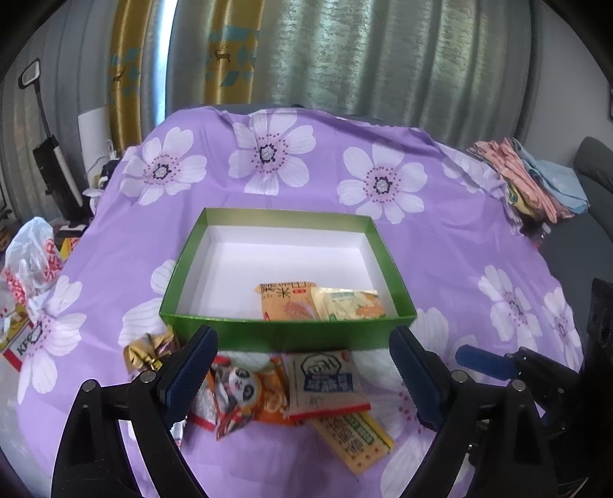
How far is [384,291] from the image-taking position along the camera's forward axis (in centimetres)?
31.1

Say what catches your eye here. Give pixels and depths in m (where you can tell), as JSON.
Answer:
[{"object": "KFC box", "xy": [23, 345]}, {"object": "gold wrapper", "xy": [149, 349], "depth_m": 0.186}, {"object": "green box", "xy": [283, 337], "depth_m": 0.226}, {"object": "vacuum", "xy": [58, 168]}]

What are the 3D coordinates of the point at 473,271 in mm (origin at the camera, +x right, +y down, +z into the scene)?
(350, 20, 398)

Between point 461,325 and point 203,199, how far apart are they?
551mm

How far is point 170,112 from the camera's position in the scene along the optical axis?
72.9 cm

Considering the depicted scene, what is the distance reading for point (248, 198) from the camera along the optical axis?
506 millimetres

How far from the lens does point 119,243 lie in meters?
0.33

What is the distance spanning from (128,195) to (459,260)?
0.74 metres

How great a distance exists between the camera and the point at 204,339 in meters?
0.09

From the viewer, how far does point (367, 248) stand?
374 millimetres

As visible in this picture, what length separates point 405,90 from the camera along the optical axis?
74.9cm

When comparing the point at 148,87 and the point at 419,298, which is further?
the point at 148,87

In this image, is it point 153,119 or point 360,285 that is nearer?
point 360,285

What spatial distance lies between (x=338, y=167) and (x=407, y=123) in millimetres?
615

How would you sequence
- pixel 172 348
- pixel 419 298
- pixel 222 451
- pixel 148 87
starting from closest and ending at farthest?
pixel 222 451
pixel 172 348
pixel 419 298
pixel 148 87

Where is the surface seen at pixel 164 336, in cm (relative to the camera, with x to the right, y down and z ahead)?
(-13.9, 7.4, 19.6)

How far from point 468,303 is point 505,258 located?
327mm

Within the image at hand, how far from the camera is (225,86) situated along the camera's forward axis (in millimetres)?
695
